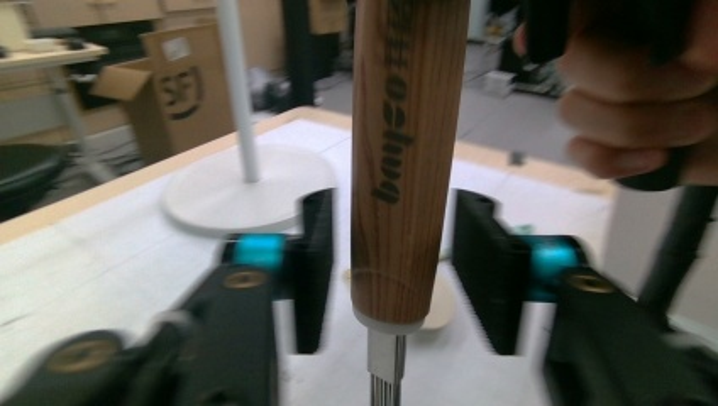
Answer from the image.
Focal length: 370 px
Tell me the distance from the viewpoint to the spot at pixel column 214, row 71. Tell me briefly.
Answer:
1.77m from the camera.
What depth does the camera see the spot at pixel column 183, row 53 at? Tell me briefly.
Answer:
1.60m or so.
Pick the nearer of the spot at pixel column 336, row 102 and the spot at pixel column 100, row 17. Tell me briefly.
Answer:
The spot at pixel column 100, row 17.
